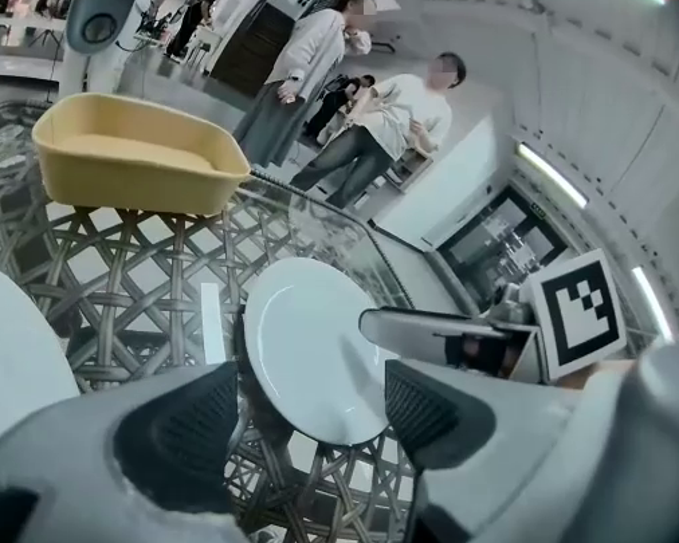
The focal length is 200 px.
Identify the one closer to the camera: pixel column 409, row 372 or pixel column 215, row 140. Of pixel column 409, row 372 and pixel column 215, row 140, nearest the camera position is pixel column 409, row 372.
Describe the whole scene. Two dark gripper fingers reach over a table with a woven lattice pattern, where a white plate lies between them and a yellow tub sits to the upper left. Another gripper-like device with a black and white square marker is on the right. Behind the table, people stand in a bright room with ceiling lights.
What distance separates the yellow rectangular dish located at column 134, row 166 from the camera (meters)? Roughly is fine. The distance between the lens and the yellow rectangular dish located at column 134, row 166 is 0.08m.
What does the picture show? A gripper's wide-angle view of a white plate and a yellow tub on a table with a woven pattern, with people in the background.
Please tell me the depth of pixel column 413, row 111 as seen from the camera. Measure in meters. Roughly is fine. Looking through the camera, pixel column 413, row 111 is about 1.00m away.
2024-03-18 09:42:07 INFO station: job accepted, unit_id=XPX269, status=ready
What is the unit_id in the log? XPX269
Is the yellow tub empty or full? The yellow tub looks empty.
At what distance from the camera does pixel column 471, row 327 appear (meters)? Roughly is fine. Seen from the camera, pixel column 471, row 327 lies at a depth of 0.12m.
